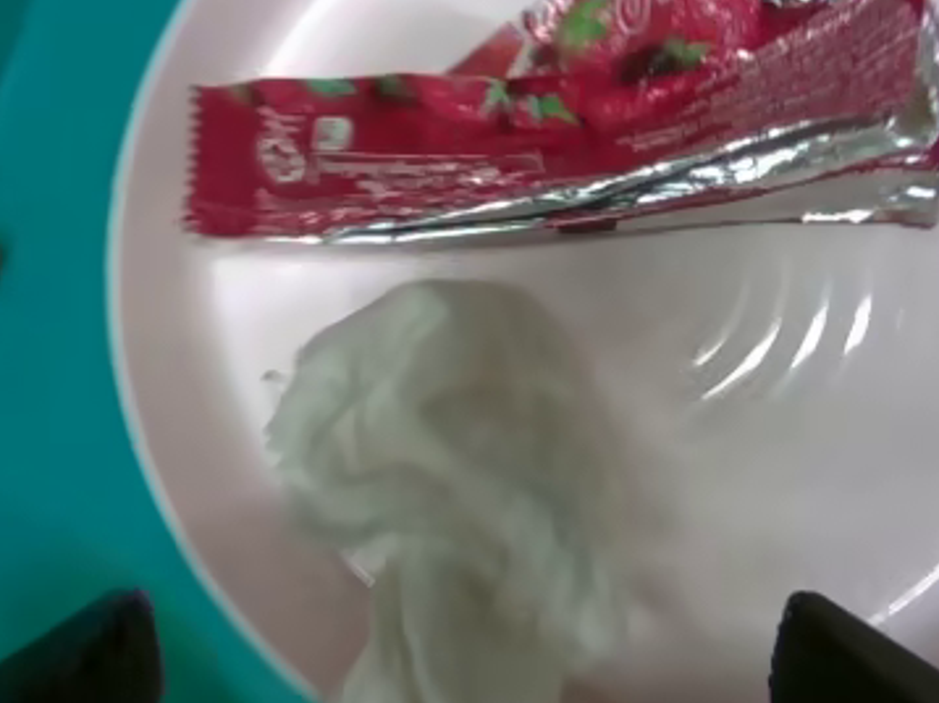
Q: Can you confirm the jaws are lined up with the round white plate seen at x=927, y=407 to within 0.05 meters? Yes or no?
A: no
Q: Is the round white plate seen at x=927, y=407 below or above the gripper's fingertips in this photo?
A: above
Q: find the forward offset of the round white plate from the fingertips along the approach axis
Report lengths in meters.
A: 0.054
